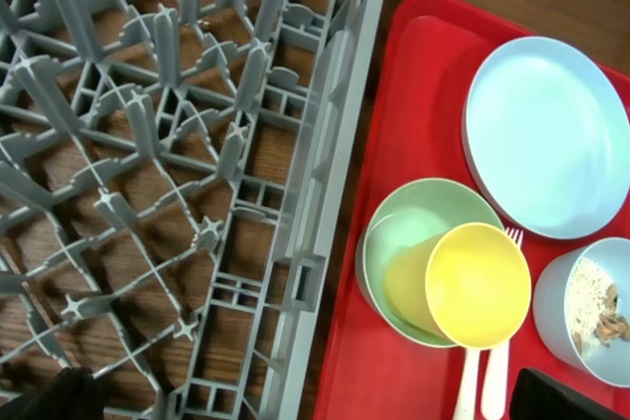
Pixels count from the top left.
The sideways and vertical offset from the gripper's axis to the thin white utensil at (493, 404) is 15.1cm to the right and 20.0cm down.
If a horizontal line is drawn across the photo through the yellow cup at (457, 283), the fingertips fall below it.
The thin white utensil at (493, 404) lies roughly 30.9cm from the fingertips.
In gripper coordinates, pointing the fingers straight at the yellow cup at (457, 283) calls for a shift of 11.3cm to the right and 9.9cm down.
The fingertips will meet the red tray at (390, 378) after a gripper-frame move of 6.5cm to the right, 17.1cm down and 18.0cm forward.
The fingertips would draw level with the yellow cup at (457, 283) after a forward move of 20.3cm.
